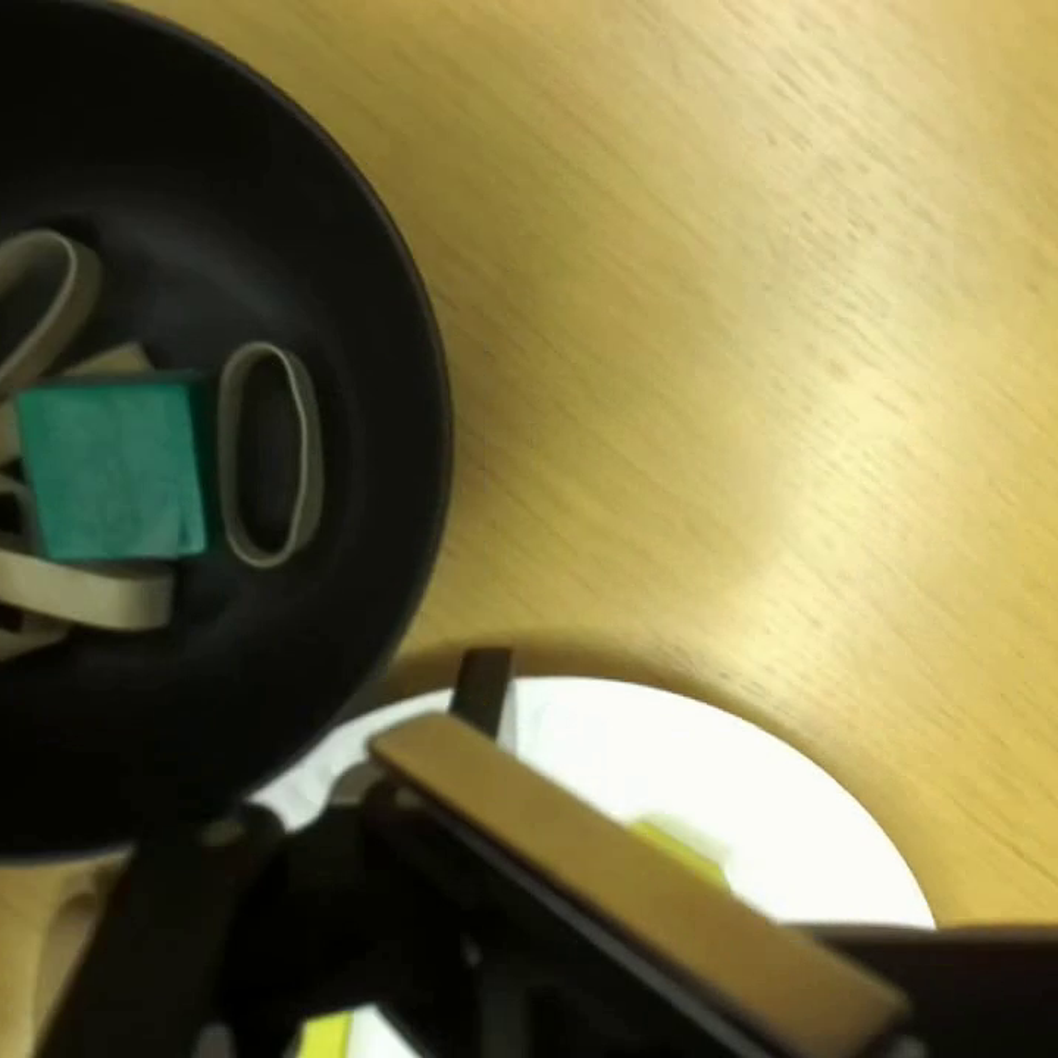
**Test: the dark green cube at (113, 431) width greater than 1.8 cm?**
Yes.

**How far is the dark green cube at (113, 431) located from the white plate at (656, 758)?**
Approximately 14.9 cm.

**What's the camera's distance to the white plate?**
Approximately 27.2 cm.

